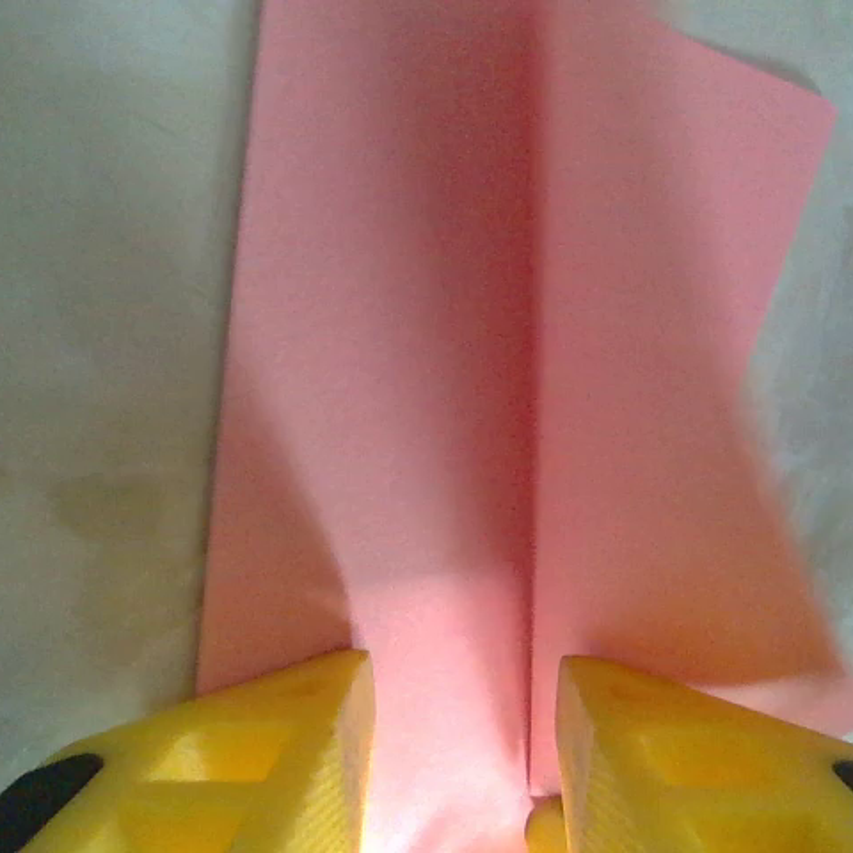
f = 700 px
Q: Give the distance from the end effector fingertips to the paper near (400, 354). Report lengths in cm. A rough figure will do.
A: About 5 cm
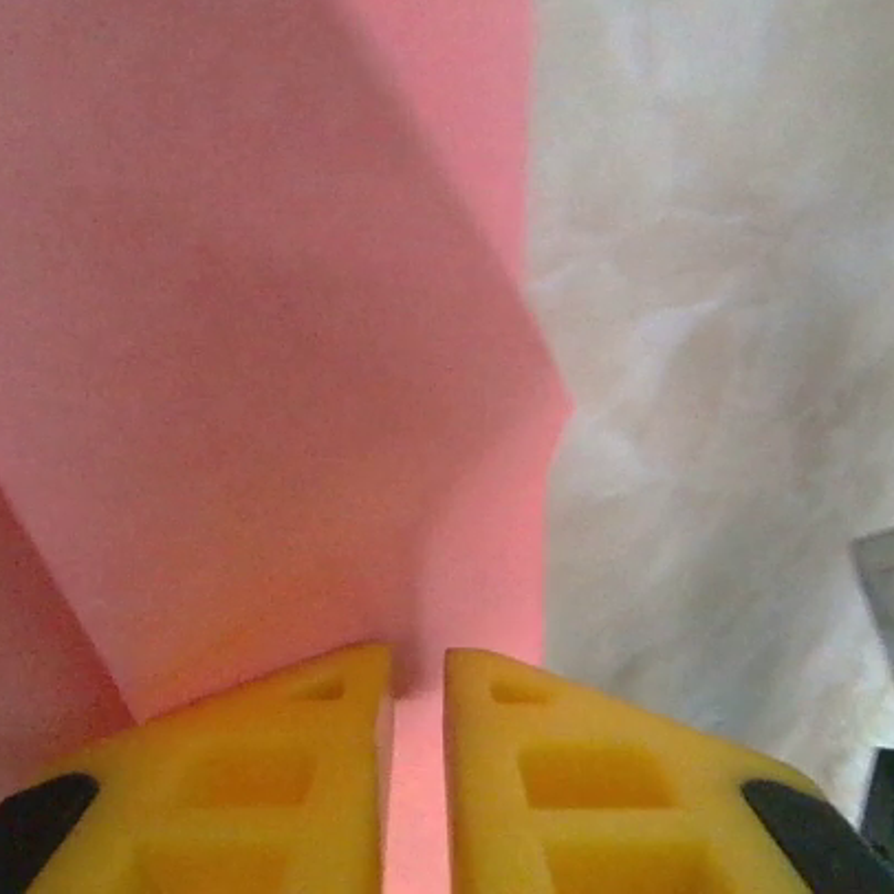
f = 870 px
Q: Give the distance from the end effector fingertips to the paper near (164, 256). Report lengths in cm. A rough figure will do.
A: About 5 cm
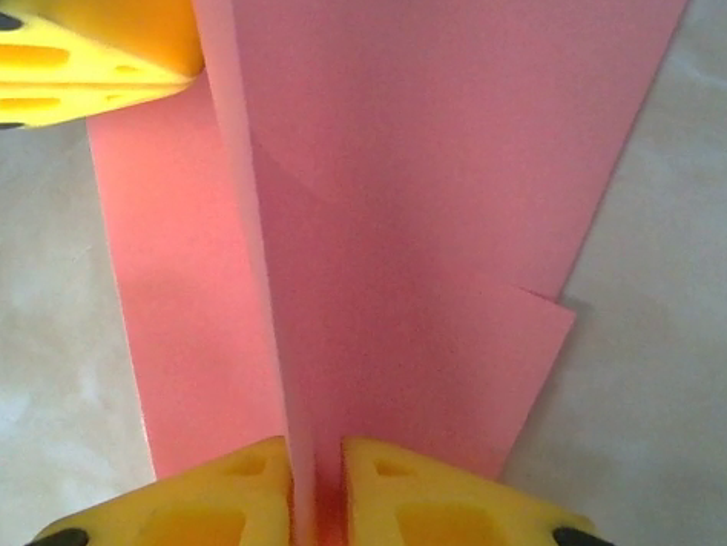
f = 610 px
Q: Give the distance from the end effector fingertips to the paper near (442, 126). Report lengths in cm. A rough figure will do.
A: About 6 cm
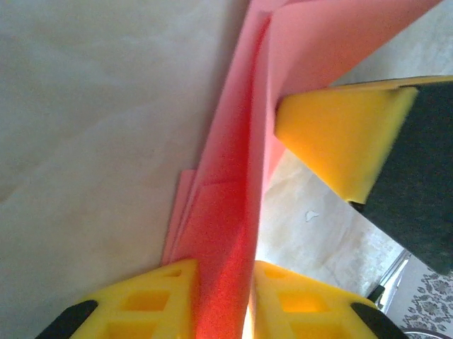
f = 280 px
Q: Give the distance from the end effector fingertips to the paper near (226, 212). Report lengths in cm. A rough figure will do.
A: About 2 cm
